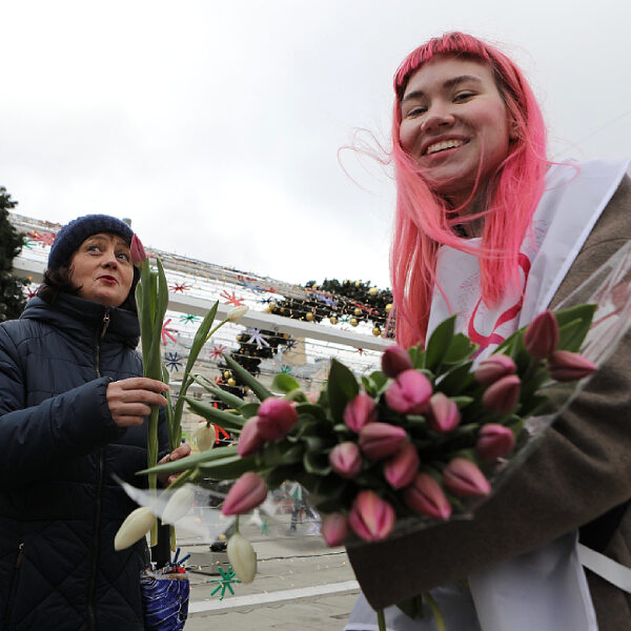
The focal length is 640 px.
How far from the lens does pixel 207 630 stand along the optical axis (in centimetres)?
393

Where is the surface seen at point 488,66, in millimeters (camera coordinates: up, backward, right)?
(468, -1210, 325)

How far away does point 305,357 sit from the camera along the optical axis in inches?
181

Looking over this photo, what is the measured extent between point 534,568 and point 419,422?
12.9 inches

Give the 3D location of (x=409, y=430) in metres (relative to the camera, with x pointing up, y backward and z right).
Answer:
(-0.10, -0.57, 0.08)

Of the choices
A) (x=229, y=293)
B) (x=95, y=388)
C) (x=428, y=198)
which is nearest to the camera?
(x=428, y=198)

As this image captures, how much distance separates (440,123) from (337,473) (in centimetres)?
78

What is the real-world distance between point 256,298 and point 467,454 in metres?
5.11

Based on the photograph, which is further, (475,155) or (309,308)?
(309,308)

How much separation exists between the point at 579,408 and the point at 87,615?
1435 millimetres

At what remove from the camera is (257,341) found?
17.3 feet

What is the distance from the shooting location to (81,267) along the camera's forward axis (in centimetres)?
206

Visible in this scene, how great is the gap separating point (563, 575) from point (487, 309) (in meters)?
0.39

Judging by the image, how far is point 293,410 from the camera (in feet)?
1.87

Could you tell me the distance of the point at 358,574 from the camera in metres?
0.73

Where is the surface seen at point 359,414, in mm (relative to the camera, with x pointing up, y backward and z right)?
(-84, -544, 37)

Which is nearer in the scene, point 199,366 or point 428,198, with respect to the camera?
point 428,198

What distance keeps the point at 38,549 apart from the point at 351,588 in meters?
4.38

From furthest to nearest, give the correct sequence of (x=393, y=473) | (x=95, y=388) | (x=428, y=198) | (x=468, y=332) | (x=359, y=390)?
(x=95, y=388) → (x=428, y=198) → (x=468, y=332) → (x=359, y=390) → (x=393, y=473)

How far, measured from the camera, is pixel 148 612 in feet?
5.48

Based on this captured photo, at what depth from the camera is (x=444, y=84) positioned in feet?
3.91

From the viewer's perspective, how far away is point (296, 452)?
0.60m

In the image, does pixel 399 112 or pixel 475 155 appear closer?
pixel 475 155
